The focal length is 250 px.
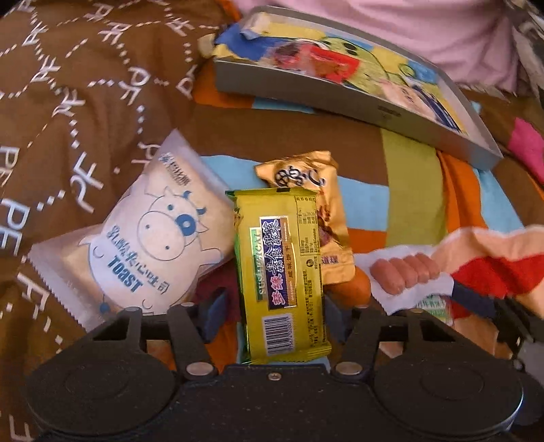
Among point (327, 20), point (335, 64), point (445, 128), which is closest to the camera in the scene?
point (445, 128)

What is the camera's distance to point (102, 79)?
5.39 inches

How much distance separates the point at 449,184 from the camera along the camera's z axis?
0.224 meters

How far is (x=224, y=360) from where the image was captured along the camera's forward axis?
0.441ft

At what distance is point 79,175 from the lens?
0.126 m

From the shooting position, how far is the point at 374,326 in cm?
8.3

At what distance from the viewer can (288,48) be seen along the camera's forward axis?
0.241m

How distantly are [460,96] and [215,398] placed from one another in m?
0.478

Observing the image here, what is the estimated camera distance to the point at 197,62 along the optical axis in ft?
0.660

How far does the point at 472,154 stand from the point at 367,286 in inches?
8.69

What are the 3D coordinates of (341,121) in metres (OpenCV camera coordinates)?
(0.065, -0.110, 0.226)

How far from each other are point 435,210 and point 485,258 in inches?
3.36

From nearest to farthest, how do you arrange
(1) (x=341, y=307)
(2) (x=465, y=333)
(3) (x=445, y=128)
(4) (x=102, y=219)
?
(1) (x=341, y=307) → (4) (x=102, y=219) → (2) (x=465, y=333) → (3) (x=445, y=128)

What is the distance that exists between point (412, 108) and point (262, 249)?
0.228 metres

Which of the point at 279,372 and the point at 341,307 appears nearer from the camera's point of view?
the point at 279,372

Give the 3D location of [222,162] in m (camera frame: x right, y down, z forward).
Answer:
(-0.041, -0.056, 0.189)

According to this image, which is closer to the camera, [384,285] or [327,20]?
[384,285]

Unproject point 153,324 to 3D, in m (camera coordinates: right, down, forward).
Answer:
(-0.046, 0.034, 0.084)

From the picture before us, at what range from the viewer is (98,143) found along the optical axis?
0.135 m

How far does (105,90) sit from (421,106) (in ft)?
1.037

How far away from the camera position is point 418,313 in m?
0.089

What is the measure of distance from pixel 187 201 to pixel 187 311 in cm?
7.5

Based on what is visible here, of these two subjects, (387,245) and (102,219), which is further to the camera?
(387,245)
